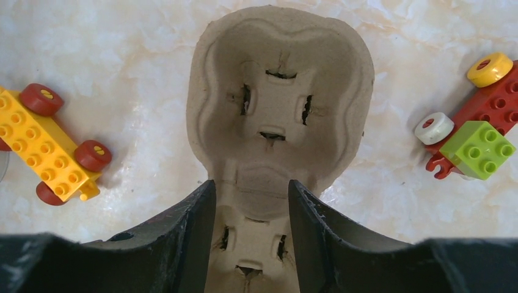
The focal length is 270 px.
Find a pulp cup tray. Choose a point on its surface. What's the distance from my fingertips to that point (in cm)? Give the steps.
Where the fingertips would meet: pixel (252, 184), depth: about 14.9 cm
Pulp cup tray: pixel (278, 104), depth: about 19.4 cm
Forward = object depth - fingertip depth = 19.4 - 14.9 = 4.5 cm
Right of the fingertips: about 1.8 cm
Down from the fingertips: about -5.2 cm
Total distance = sqrt(forward^2 + right^2 + down^2) = sqrt(4.5^2 + 1.8^2 + (-5.2)^2) = 7.1 cm
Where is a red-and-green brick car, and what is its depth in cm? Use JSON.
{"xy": [482, 131], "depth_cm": 19.0}
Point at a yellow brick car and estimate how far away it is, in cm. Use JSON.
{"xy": [46, 144], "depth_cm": 21.1}
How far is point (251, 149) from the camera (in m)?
0.18
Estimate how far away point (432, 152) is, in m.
0.23
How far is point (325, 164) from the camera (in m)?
0.16
